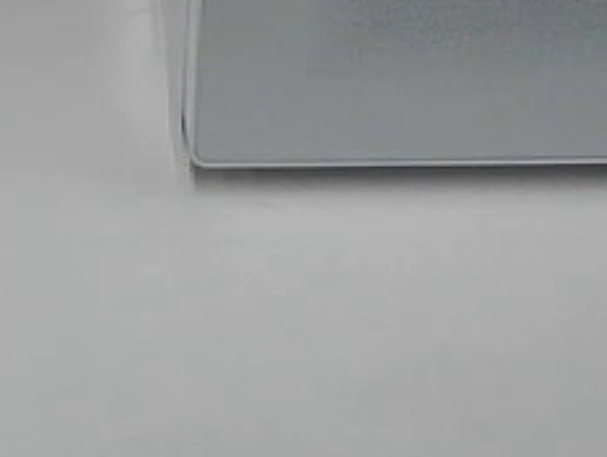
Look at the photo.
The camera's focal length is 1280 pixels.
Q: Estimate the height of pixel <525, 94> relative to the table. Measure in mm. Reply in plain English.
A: Relative to the table, the height of pixel <525, 94> is 45 mm.
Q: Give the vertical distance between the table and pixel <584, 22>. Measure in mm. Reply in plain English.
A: Relative to the table, the height of pixel <584, 22> is 76 mm.
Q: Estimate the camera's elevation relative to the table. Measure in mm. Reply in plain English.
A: The lens's height over the table is 350 mm.
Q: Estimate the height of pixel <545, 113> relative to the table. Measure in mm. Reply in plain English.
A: Measured up from the table, pixel <545, 113> is at 36 mm.
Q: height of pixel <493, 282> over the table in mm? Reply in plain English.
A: Relative to the table, the height of pixel <493, 282> is 0 mm.
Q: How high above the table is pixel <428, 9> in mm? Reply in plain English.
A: Measured up from the table, pixel <428, 9> is at 83 mm.
